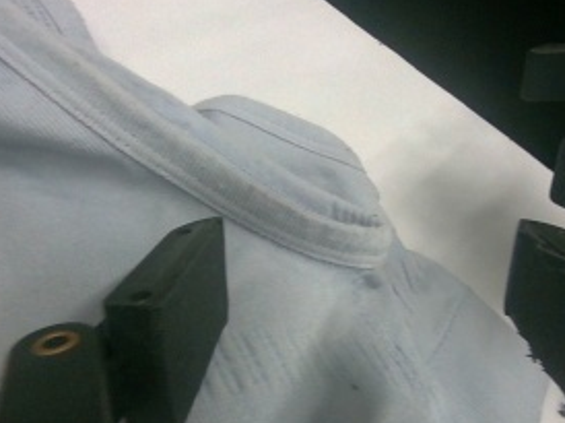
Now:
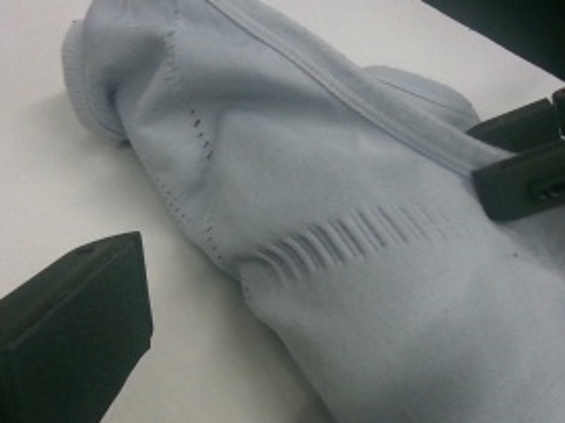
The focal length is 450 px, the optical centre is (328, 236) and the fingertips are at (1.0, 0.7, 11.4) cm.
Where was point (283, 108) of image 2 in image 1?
[58, 163]
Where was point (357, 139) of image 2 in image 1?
[164, 210]
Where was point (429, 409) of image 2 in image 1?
out of view
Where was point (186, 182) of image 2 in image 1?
out of view
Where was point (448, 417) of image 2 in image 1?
out of view
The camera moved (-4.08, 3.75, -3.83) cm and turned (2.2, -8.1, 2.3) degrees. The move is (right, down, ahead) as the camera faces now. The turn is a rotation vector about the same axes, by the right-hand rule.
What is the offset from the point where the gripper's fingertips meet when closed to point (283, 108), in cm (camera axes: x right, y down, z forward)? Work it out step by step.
Match in image 1: (58, 163)
Lens distortion: small
With the camera's turn undone = (58, 163) rotated by (-2.2, 8.1, -2.3) degrees = (137, 194)
Shift in x = 137 - 283 = -146 px
Pixels from centre = 137 - 328 = -191 px
Depth = (focal length × move right - pixels from centre × move ahead) / shift = (450 × (-4.08) - (-191) × (-3.83)) / (-146) = (-1836 - 731.53) / (-146) = -2567.53 / (-146) = 17.6 cm
Right of the camera = (x - centre x) × depth / focal length = (283 - 328) × 17.6 / 450 = -1.8 cm
Down from the camera = (y - centre y) × depth / focal length = (108 - 236) × 17.6 / 450 = -5.0 cm
From the fingertips = (right, down, depth) - fingertips = (-1.8, -5.0, 17.6) - (1.0, 0.7, 11.4) = (-2.8, -5.7, 6.2) cm
Would the fingertips close on that exact spot? no
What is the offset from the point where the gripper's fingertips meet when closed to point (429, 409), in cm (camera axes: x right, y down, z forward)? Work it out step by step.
Match in image 1: out of view, so can't triangulate
Depth ≈ 13.7 cm
Right of the camera = (x - centre x) × depth / focal length = (429 - 328) × 13.7 / 450 = 3.1 cm
Down from the camera = (y - centre y) × depth / focal length = (409 - 236) × 13.7 / 450 = 5.3 cm
From the fingertips = (right, down, depth) - fingertips = (3.1, 5.3, 13.7) - (1.0, 0.7, 11.4) = (2.1, 4.6, 2.3) cm
Would the fingertips close on that exact spot? no
